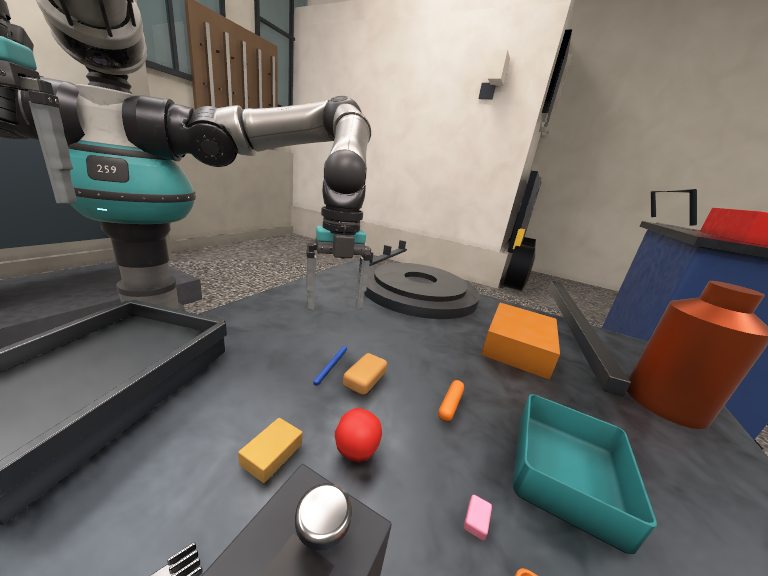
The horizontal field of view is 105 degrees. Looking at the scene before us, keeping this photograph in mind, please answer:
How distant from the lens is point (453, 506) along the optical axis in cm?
31.9

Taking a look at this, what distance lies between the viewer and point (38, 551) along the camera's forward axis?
0.794 feet

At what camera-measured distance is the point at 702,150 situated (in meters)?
3.54

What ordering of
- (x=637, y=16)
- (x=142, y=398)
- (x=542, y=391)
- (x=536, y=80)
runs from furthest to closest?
(x=637, y=16), (x=536, y=80), (x=542, y=391), (x=142, y=398)

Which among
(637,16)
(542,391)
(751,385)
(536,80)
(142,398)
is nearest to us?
(142,398)

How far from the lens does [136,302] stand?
1.671ft

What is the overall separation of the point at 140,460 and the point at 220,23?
4453mm

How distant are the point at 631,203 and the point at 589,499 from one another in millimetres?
5021

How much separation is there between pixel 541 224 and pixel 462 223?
5.459 feet

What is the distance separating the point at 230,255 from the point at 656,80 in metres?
5.58

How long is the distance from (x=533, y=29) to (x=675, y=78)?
207.5 cm

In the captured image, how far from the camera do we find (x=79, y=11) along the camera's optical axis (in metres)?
0.46

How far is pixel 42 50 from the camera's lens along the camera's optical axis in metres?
2.25

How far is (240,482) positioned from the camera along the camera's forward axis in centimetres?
31.3

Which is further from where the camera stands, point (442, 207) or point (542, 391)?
point (442, 207)

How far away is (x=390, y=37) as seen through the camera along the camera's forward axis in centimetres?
350.3

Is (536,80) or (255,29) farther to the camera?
(255,29)

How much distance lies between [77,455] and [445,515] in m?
0.39

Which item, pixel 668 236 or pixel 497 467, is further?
pixel 668 236

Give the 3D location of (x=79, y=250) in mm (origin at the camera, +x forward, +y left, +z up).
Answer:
(2714, 2818, 347)

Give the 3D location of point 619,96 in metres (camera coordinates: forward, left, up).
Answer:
(3.742, -3.005, 2.443)

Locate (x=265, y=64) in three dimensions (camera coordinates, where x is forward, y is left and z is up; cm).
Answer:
(376.1, 152.0, 286.7)

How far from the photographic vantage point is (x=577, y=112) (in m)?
3.97
